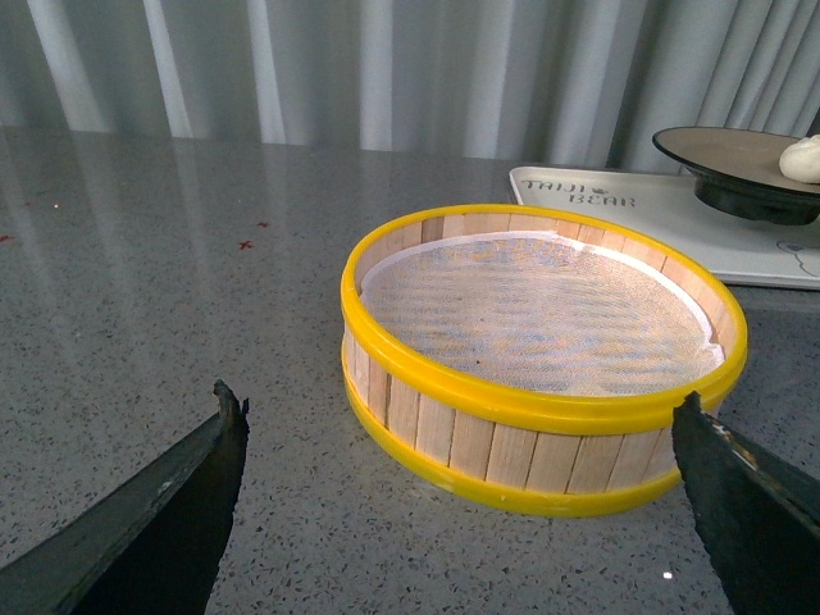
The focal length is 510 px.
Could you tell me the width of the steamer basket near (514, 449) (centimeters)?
17.7cm
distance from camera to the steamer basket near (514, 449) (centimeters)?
21.5cm
